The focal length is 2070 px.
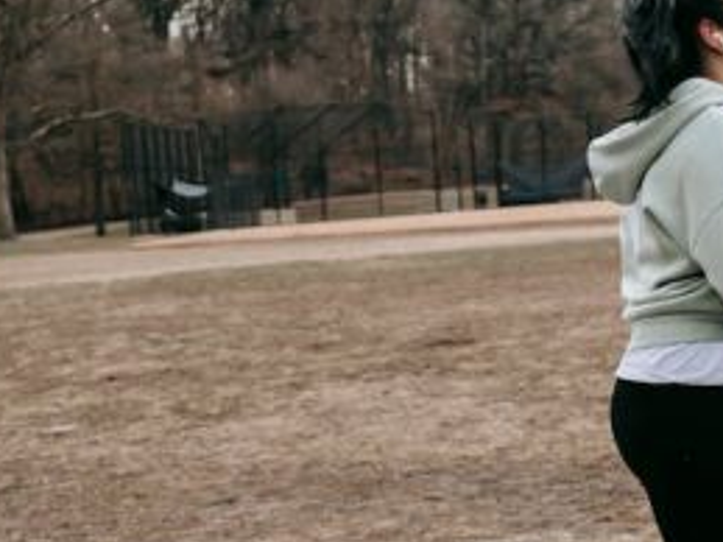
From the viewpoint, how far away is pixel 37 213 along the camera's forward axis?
2443 inches

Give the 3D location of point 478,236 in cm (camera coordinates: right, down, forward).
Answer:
(192, -57, 3378)

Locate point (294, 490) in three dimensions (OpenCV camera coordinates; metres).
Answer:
(-0.33, 1.09, 10.25)

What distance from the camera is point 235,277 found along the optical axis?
79.7 ft

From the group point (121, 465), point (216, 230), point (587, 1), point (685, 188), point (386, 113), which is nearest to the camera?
point (685, 188)

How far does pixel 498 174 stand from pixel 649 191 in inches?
1878

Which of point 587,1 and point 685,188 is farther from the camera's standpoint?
point 587,1

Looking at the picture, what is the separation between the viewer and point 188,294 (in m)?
21.9

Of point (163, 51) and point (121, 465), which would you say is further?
point (163, 51)

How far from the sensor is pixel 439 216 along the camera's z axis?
1786 inches

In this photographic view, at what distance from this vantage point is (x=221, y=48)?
246ft

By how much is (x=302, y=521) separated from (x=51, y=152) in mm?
52786

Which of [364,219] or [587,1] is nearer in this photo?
[364,219]

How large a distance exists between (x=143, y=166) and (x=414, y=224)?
8554 millimetres

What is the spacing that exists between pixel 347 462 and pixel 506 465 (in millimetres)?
926

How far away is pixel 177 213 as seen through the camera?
4531 centimetres

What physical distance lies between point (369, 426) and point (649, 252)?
813 cm

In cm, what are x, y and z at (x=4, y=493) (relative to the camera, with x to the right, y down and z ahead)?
(-186, 116, 1081)

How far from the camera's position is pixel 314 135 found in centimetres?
6463

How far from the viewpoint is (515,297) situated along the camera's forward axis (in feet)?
61.5

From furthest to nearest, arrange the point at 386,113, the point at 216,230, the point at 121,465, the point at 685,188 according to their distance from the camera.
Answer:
the point at 386,113 > the point at 216,230 > the point at 121,465 > the point at 685,188

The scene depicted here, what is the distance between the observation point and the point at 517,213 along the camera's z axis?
44.2 m

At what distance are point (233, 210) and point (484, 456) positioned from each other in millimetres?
38039
